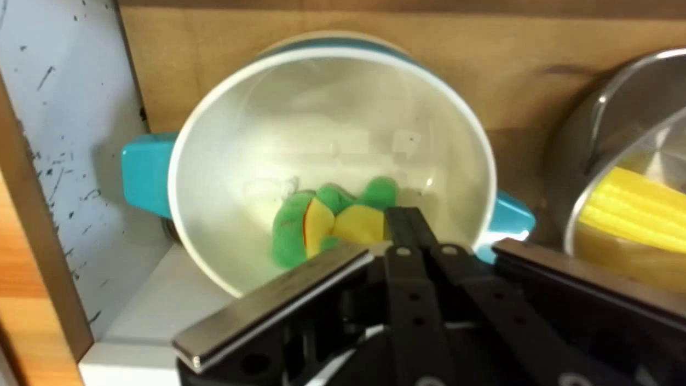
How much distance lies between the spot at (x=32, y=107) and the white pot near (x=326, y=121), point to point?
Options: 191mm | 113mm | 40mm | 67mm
113mm

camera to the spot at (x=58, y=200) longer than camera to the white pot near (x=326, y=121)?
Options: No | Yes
No

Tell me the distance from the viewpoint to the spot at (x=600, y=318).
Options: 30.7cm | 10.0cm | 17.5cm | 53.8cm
10.0cm

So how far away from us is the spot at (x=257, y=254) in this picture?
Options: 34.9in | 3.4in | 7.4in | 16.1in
7.4in

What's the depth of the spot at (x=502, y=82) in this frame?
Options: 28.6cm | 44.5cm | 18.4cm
18.4cm

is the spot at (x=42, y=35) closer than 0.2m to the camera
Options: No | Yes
Yes

